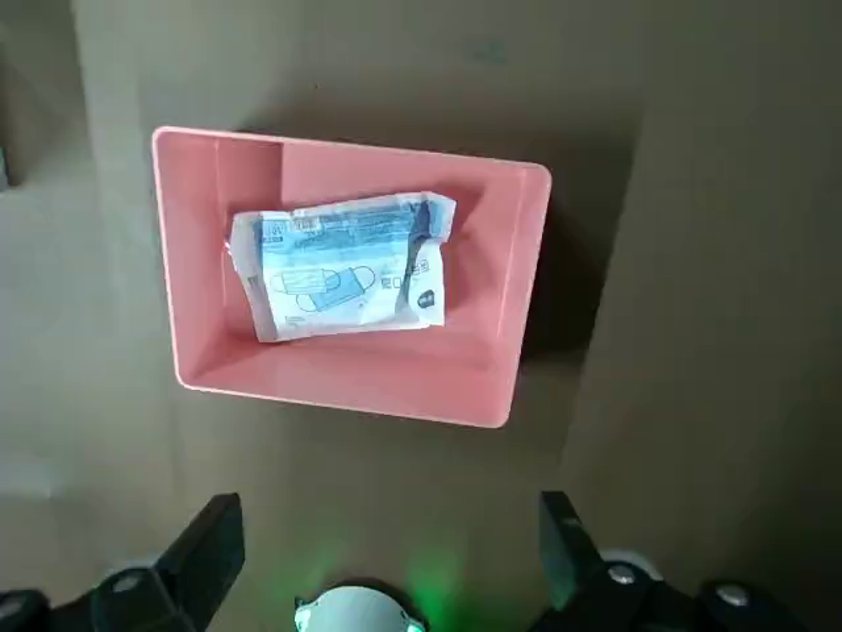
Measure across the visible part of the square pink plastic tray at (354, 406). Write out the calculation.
Physical size ≈ 25.2 cm
Edges: (325, 406), (353, 146)
Size in pixels = √((353 - 325)² + (406 - 146)²) = 262 px
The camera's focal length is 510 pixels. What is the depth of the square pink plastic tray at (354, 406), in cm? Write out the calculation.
Depth = focal length · physical size / size in pixels = 510 · 25.2 / 262 = 49.1 cm
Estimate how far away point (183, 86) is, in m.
0.484
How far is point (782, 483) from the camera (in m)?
0.590
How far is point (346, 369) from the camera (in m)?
0.538
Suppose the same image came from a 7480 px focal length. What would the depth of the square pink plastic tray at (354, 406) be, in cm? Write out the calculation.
Depth = focal length · physical size / size in pixels = 7480 · 25.2 / 262 = 719.5 cm
